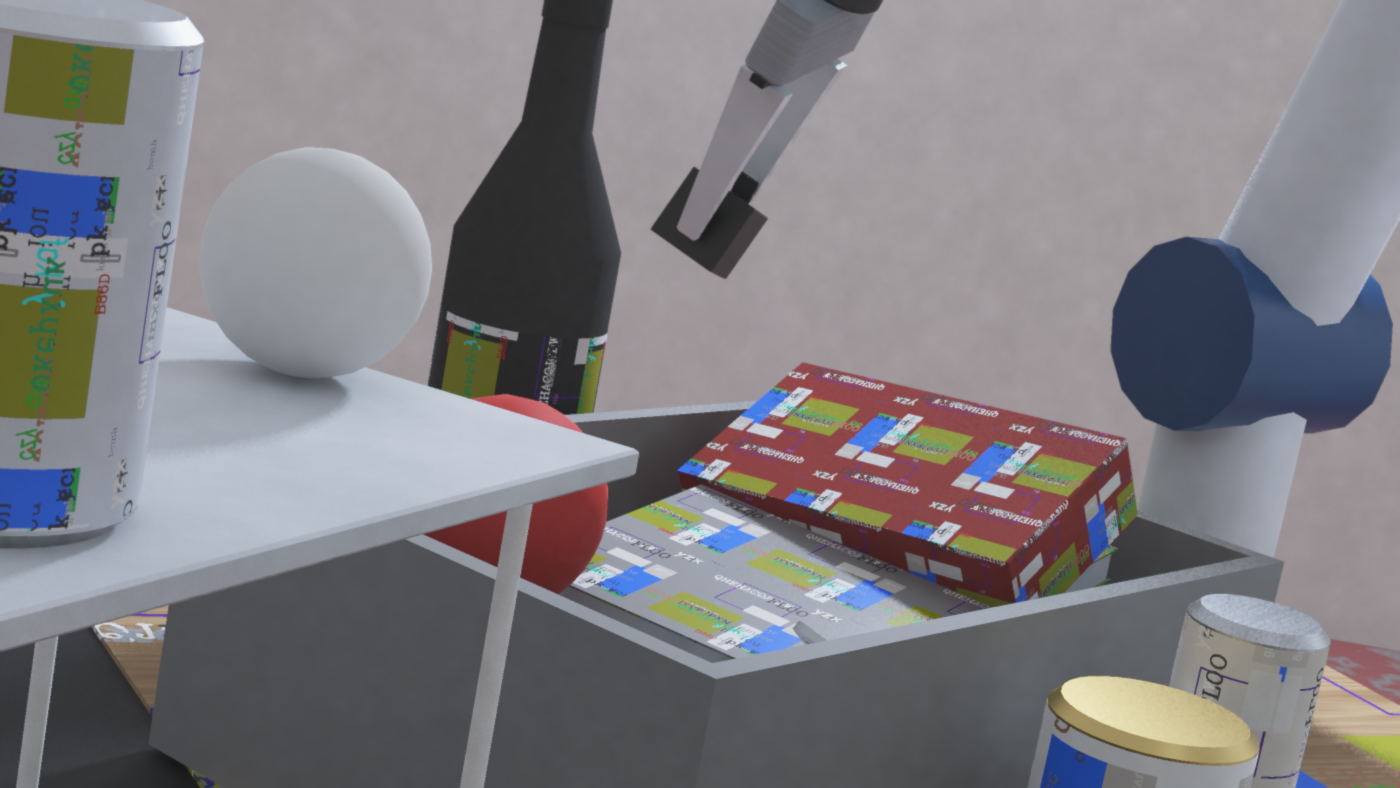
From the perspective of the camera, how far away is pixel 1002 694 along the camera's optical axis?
92.1 centimetres

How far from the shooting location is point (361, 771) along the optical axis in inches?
34.97

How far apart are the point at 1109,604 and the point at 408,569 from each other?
0.901ft

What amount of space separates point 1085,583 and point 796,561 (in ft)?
0.443

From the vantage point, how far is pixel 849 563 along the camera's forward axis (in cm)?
103.2

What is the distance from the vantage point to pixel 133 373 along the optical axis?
0.526m

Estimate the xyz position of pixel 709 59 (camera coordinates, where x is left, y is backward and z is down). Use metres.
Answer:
(-0.014, -3.766, -0.499)

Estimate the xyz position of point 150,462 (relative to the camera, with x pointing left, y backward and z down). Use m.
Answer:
(0.130, -0.600, 0.016)

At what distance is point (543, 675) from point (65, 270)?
0.354 metres

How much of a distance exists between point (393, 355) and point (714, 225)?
231.2cm

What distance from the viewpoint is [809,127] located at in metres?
3.789

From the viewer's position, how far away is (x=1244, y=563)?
41.61 inches

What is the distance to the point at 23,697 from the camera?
994 mm

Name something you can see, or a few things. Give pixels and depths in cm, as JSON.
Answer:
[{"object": "block", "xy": [718, 232], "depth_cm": 159.2}]

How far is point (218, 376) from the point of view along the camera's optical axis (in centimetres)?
69.6

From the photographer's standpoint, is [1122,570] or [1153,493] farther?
[1153,493]

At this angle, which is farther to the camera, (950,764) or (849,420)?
(849,420)

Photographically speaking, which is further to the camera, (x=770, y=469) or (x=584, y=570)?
(x=770, y=469)
